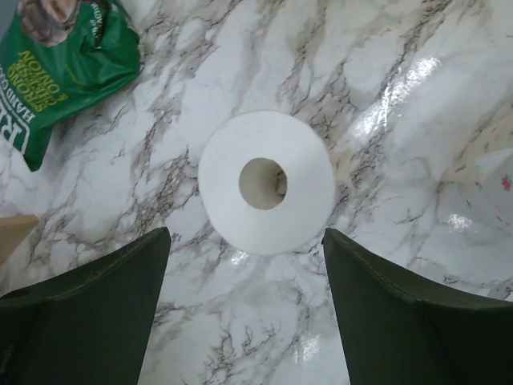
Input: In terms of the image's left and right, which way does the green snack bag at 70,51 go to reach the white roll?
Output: right
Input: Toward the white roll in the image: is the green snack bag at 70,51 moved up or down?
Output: down
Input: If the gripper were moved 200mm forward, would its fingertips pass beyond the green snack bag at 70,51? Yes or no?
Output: no
